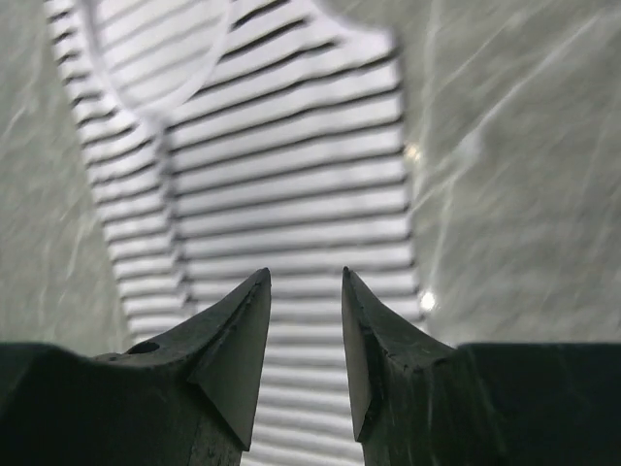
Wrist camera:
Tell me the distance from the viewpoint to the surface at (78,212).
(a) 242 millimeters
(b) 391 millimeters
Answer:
b
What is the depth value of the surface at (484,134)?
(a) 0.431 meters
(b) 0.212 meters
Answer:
b
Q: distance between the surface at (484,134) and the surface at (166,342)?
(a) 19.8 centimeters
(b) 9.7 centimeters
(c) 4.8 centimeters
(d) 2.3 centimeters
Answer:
a
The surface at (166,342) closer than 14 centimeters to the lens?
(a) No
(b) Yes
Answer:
b
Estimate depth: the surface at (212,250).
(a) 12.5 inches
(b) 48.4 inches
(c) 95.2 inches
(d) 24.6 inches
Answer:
a
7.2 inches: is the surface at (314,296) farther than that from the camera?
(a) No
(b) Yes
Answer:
b
